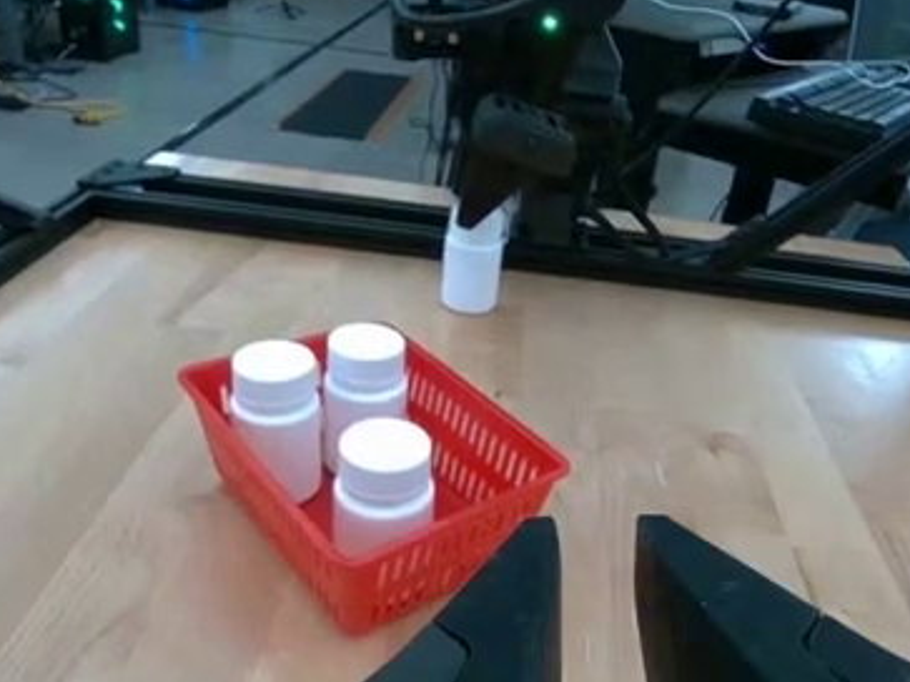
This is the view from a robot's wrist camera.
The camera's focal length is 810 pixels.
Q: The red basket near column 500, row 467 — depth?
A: Around 37.9 cm.
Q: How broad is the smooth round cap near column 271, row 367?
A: 3.5 cm wide.
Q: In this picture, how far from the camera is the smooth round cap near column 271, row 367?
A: Approximately 35.5 cm.
